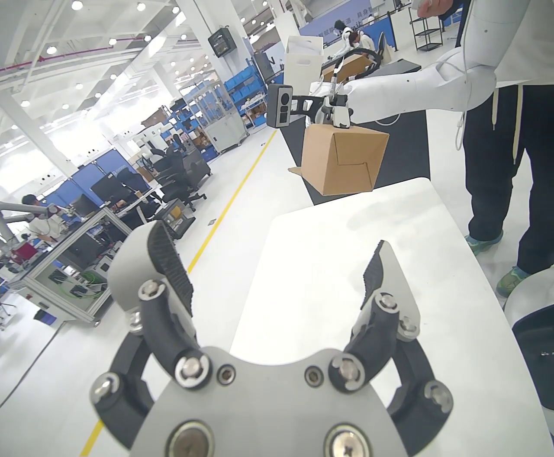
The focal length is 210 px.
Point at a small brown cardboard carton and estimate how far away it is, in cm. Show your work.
Position in the image: (341, 161)
Endpoints: (326, 195), (345, 129)
Apparent size = sqrt((345 - 326)**2 + (195 - 129)**2) = 69 px
Physical size ~ 8.5 cm
Distance = focal length * physical size / apparent size = 210 * 8.5 / 69 = 25.9 cm
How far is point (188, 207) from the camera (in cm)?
381.8
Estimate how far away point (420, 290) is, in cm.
43.9
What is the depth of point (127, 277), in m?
0.08
